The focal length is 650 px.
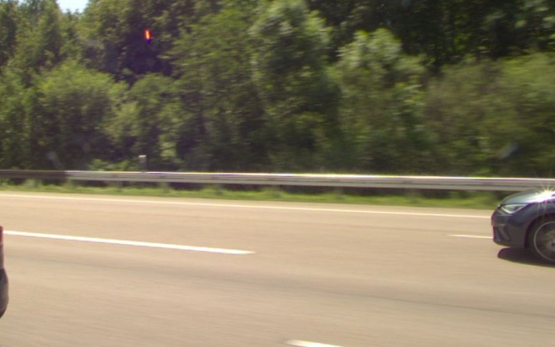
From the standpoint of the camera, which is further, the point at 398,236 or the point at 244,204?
the point at 244,204

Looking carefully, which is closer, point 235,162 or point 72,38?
point 235,162

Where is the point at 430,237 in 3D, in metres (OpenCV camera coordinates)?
(2.56, 1.06, 11.97)

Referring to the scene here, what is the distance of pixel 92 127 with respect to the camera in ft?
97.4

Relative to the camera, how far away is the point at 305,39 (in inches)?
966

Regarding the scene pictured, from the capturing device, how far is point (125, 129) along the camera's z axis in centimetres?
2818

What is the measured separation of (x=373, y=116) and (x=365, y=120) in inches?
34.9

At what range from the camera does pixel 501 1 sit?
122 feet

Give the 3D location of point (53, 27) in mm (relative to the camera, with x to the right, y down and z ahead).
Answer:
(-15298, -9620, 42258)

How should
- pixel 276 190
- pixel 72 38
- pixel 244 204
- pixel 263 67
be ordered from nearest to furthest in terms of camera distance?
pixel 244 204, pixel 276 190, pixel 263 67, pixel 72 38

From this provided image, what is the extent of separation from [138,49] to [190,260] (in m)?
30.3

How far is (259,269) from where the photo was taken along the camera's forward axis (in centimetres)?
845

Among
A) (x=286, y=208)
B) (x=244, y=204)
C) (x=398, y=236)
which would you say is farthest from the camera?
(x=244, y=204)

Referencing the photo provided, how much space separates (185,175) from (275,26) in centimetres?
722

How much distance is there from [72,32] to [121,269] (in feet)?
132

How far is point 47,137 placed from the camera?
95.3 ft

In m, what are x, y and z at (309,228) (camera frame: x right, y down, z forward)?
(0.58, 1.02, 13.13)

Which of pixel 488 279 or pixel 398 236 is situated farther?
pixel 398 236

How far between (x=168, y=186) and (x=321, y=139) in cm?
715

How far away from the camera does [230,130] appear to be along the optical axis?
86.3 feet

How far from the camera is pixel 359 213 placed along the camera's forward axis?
16289 millimetres

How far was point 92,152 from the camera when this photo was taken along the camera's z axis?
96.4 ft

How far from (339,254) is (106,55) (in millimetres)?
30083
